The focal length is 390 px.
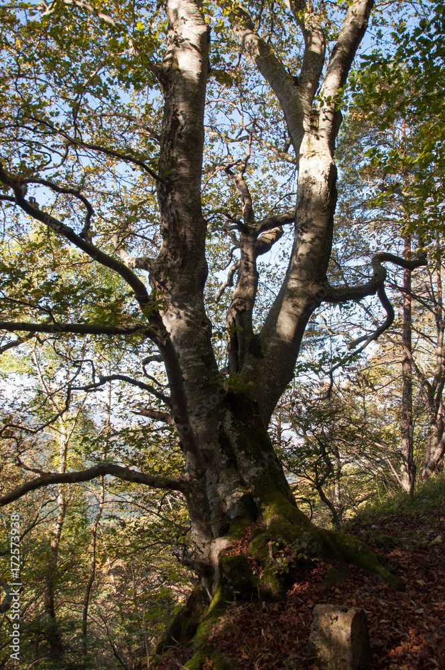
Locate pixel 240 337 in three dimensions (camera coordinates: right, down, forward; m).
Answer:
(0.25, 0.03, 5.48)

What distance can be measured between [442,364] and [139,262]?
9746mm

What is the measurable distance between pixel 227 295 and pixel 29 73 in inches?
262

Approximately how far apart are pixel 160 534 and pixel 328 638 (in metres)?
4.54

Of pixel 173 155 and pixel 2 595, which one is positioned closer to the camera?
pixel 173 155

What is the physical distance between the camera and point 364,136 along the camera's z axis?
1191 centimetres

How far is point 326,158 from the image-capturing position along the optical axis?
5250mm

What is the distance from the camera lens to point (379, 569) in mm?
3514

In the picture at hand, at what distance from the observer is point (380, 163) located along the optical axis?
210 inches

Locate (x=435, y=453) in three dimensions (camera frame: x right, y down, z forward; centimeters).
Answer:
(583, 324, 1070)

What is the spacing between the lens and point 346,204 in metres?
10.9

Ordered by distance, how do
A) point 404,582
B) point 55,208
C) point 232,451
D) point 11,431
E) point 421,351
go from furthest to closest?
point 421,351 → point 55,208 → point 11,431 → point 232,451 → point 404,582

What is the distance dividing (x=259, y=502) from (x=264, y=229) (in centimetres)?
430

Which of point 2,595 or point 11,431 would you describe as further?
point 2,595

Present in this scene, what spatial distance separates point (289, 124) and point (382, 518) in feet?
20.8

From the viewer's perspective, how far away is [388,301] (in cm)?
524

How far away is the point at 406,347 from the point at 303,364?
490 cm

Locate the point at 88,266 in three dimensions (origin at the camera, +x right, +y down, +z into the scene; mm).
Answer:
(-2607, -1339, 7605)

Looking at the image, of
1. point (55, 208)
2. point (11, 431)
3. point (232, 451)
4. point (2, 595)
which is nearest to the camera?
point (232, 451)

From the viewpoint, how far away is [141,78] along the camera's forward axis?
18.5 ft

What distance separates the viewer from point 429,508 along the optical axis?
6.33 metres

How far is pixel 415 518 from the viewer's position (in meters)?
5.87
